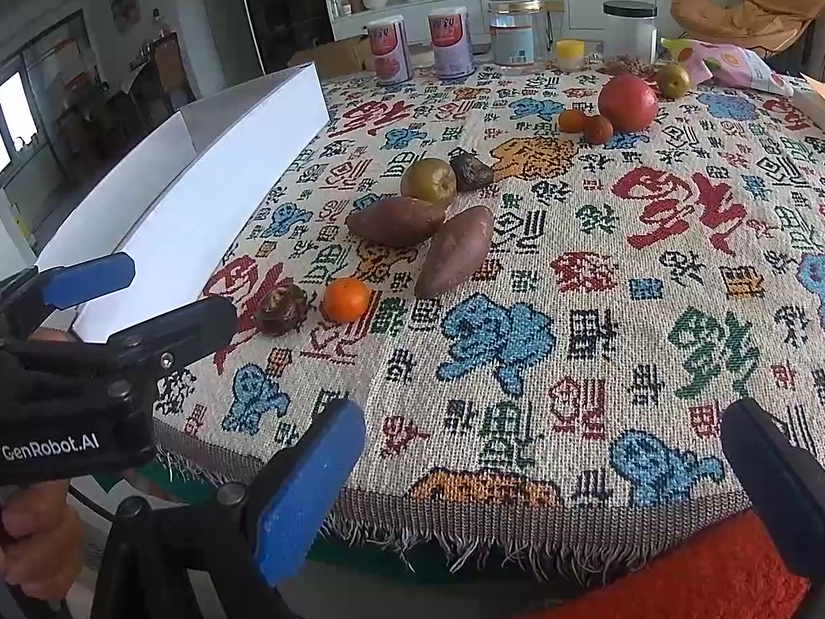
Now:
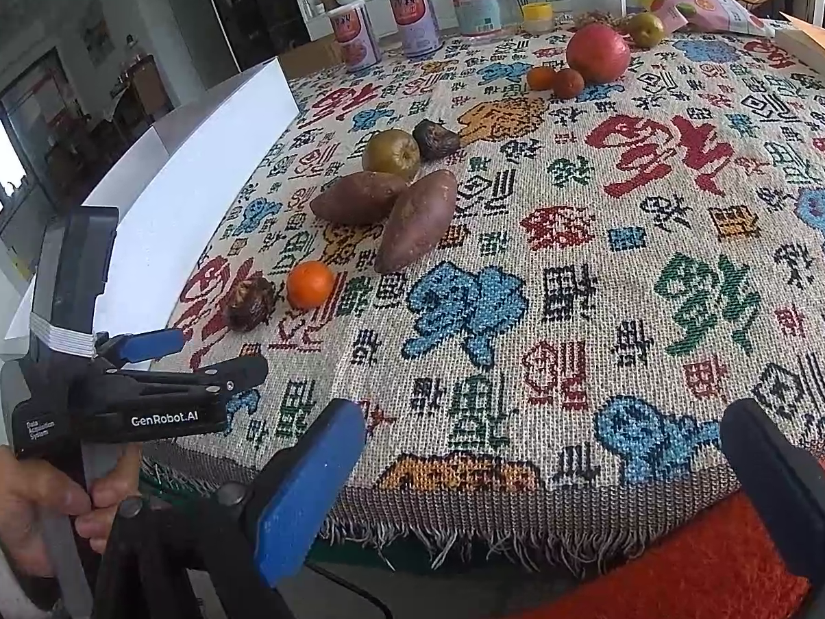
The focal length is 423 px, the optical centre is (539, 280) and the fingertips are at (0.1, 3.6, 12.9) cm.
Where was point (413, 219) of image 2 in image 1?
[454, 252]
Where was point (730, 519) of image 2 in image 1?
[722, 539]
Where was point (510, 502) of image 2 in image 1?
[531, 515]
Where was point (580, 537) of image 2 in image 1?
[590, 550]
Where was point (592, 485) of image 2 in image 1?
[605, 505]
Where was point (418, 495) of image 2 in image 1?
[447, 505]
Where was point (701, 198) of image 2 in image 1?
[714, 256]
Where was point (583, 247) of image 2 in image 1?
[606, 294]
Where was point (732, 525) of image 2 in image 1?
[723, 544]
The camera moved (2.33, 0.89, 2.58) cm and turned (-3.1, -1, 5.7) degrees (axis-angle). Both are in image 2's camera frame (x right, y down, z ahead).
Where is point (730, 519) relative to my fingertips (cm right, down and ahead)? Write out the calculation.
In image 1: (722, 539)
Lens distortion: too large to triangulate
Depth: about 13.1 cm
Right of the camera: about 7.3 cm
Down from the camera: about 9.2 cm
Offset = (right, down, depth) - fingertips = (7.3, 9.2, 13.1) - (0.1, 3.6, 12.9) = (7.2, 5.6, 0.2) cm
Would the fingertips close on that exact spot? no
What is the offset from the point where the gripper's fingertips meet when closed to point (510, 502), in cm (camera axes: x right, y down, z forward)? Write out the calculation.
In image 1: (531, 515)
Lens distortion: too large to triangulate
Depth: about 16.7 cm
Right of the camera: about -1.3 cm
Down from the camera: about 9.7 cm
Offset = (right, down, depth) - fingertips = (-1.3, 9.7, 16.7) - (0.1, 3.6, 12.9) = (-1.4, 6.1, 3.8) cm
Would the fingertips close on that exact spot? no
